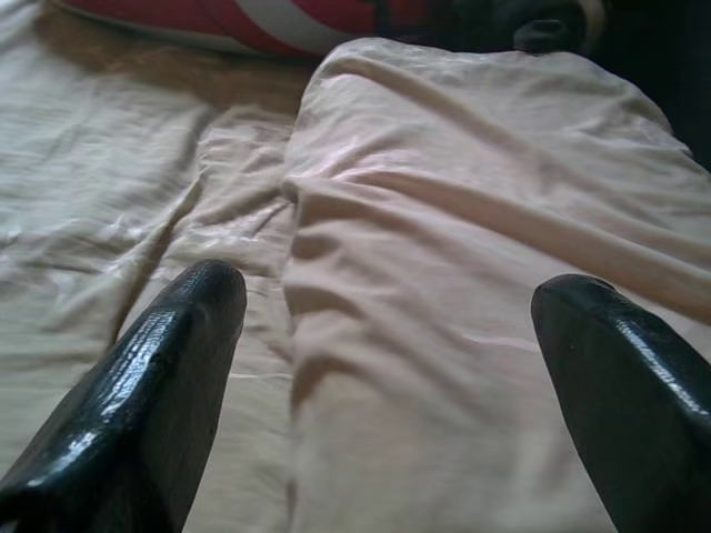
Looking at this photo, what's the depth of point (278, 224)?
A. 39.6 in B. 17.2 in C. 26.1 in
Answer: B
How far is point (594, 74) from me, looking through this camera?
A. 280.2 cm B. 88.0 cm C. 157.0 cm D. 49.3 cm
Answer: D
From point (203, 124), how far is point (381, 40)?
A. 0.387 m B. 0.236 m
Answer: B
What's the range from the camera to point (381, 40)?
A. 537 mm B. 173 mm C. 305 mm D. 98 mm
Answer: A
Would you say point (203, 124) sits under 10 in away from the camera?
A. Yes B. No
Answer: B
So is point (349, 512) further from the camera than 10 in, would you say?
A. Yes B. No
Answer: B
